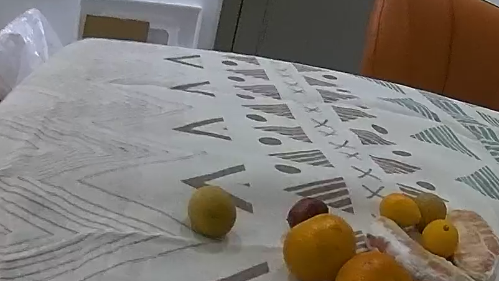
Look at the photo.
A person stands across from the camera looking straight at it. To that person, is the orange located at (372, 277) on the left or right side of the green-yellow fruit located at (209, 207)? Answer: Left.
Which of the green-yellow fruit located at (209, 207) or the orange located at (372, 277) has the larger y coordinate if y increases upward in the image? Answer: The green-yellow fruit.
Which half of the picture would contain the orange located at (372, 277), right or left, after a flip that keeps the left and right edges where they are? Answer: Right.
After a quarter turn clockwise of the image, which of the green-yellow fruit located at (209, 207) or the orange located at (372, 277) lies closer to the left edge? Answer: The orange.
